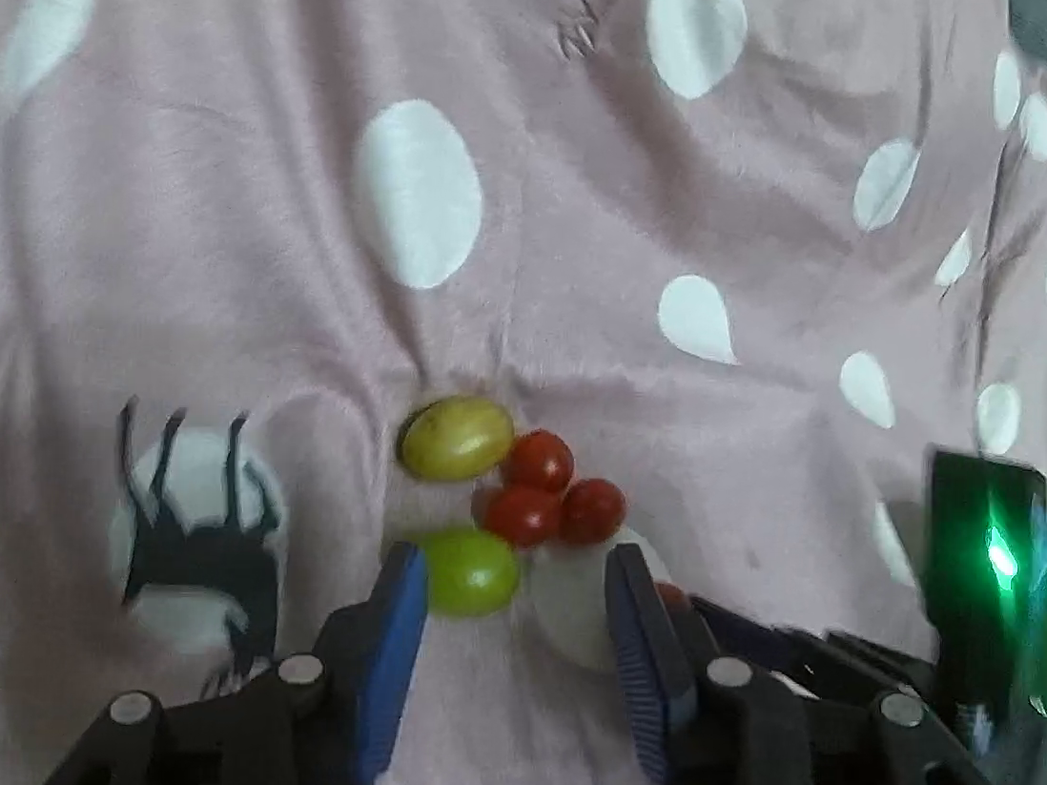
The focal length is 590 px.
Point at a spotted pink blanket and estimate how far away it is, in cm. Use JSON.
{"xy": [315, 113], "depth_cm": 18.0}
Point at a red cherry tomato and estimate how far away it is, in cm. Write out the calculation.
Position in the image: (596, 506)
Edge pixels: (593, 478), (593, 544)
Span in the image = 544 - 478 = 66 px
Actual span ≈ 2.7 cm
Distance from the camera = focal length × actual span / span in the image = 590 × 2.7 / 66 = 24.1 cm
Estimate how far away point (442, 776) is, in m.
0.167
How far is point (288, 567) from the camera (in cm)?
17.9
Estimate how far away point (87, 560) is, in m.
0.139
